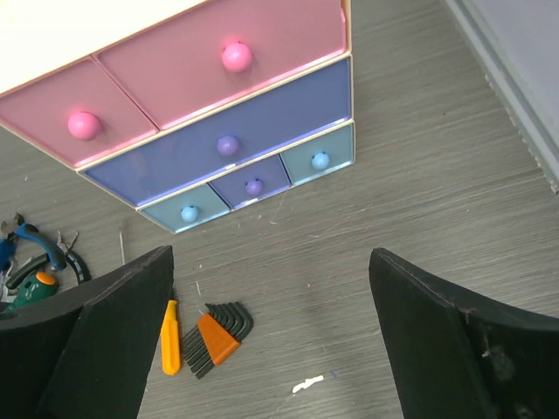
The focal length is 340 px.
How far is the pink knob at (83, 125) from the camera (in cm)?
23.4
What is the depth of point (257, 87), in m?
0.248
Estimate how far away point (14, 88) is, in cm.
19.2
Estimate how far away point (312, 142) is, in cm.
33.0
